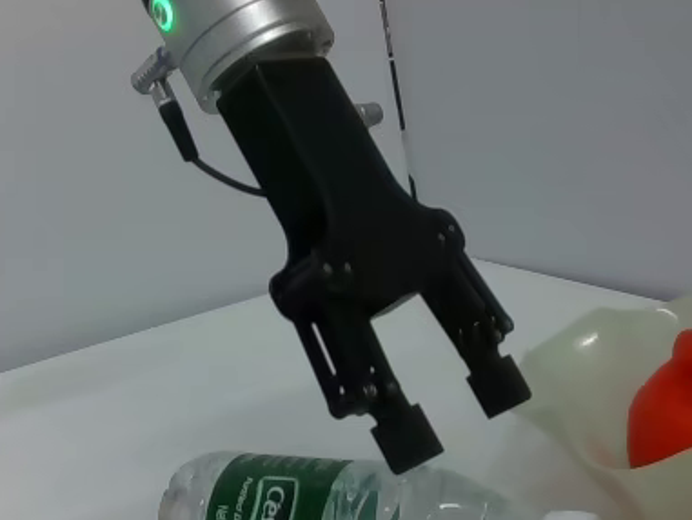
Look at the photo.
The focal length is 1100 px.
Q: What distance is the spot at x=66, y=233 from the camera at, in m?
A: 0.890
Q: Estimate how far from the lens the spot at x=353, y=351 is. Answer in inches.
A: 14.5
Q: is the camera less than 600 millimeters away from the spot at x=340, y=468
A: Yes.
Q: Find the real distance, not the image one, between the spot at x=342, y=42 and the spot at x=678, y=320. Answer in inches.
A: 19.5
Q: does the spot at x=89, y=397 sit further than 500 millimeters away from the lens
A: Yes.
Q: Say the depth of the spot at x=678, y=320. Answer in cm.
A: 55.7
